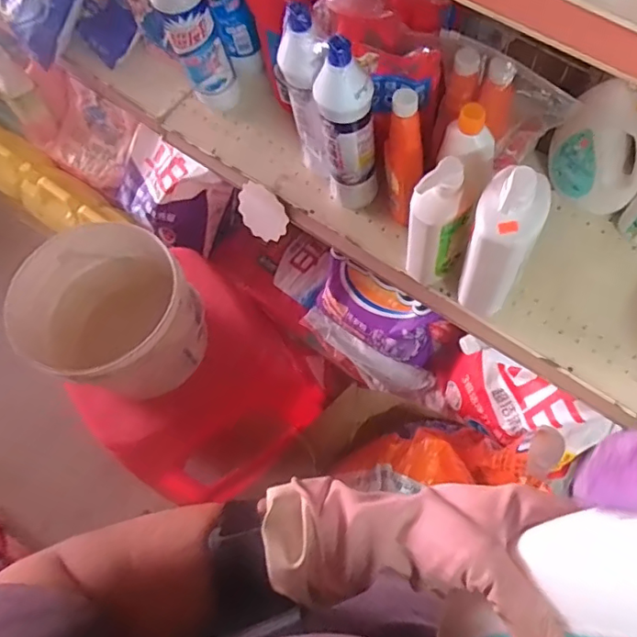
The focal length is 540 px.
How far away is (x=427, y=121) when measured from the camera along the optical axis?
754mm

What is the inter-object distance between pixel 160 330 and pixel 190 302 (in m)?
0.059

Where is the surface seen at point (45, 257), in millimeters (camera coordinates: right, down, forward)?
(-361, -83, 776)

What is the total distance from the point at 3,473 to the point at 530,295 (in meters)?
1.271

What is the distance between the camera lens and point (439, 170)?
591 mm

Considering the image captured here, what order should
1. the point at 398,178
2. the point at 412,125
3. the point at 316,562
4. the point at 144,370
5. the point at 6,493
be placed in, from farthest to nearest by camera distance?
the point at 6,493, the point at 144,370, the point at 398,178, the point at 412,125, the point at 316,562

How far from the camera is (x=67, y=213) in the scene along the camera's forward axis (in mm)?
1301

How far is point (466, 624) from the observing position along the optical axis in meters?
0.304

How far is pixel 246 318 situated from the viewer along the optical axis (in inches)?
37.25

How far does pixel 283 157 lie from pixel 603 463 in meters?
0.758

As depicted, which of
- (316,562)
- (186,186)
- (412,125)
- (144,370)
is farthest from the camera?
(186,186)

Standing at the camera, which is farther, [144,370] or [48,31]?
[48,31]

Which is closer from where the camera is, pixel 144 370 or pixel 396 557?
pixel 396 557

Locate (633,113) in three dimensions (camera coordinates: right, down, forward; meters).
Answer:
(0.377, -0.246, 0.602)

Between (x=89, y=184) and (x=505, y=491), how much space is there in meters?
1.255

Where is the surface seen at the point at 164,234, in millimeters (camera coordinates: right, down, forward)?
(-319, -179, 1191)

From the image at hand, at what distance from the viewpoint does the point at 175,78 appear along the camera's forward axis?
36.74 inches

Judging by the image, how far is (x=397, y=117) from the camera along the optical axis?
65.1cm

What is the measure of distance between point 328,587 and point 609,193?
64.6 cm

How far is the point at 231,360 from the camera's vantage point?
2.851 ft

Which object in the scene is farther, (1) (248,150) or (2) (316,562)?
(1) (248,150)

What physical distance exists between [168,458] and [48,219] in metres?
0.739

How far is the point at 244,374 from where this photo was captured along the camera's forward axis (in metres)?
0.869
